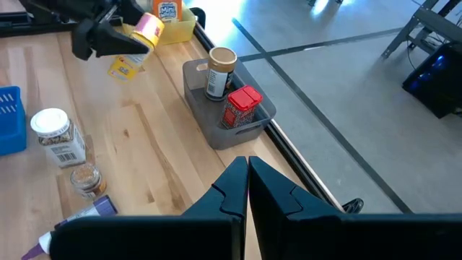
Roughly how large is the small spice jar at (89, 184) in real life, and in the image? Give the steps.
Real span ≈ 5.7 cm
Edges: (78, 166), (97, 196)
Span in the image = sqrt((97 - 78)^2 + (196 - 166)^2) = 36 px
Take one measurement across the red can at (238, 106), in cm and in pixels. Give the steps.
Real span ≈ 6.2 cm
Edges: (226, 101), (254, 114)
Span in the image = sqrt((254 - 226)^2 + (114 - 101)^2) = 31 px
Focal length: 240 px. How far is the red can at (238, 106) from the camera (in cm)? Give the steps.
Depth = focal length * real span / span in the image = 240 * 6.2 / 31 = 48.0 cm
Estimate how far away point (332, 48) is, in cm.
256.9
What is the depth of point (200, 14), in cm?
73.1
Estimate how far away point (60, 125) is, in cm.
33.1
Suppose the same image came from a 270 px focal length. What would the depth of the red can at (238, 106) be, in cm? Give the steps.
Depth = focal length * real span / span in the image = 270 * 6.2 / 31 = 54.0 cm
